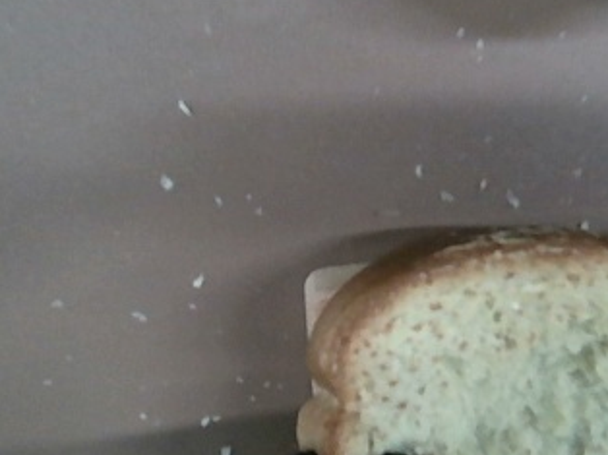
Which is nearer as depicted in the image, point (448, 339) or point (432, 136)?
point (448, 339)

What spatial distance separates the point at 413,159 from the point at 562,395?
0.06 meters

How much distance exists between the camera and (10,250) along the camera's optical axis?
0.564 ft

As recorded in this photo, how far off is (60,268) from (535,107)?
11.4 centimetres

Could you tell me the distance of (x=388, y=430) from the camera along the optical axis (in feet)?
0.50

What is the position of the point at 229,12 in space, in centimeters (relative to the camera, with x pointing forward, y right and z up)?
(16.3, -1.5, 4.6)

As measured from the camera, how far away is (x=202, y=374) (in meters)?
0.18

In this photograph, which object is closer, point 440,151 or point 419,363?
point 419,363

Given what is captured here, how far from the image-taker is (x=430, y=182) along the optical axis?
175mm

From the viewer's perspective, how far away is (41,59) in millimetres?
163

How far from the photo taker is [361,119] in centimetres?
17.0

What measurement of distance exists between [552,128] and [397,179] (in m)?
0.04

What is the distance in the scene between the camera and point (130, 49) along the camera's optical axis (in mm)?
163

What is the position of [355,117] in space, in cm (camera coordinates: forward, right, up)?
(17.0, 1.2, 2.5)

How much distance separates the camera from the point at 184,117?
16.8cm

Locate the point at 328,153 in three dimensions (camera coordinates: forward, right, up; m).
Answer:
(0.172, 0.006, 0.017)

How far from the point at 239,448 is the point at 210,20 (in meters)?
0.10

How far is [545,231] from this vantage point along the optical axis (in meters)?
0.16

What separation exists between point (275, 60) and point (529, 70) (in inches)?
2.31

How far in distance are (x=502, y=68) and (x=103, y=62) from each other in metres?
0.09

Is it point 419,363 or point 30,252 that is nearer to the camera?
point 419,363
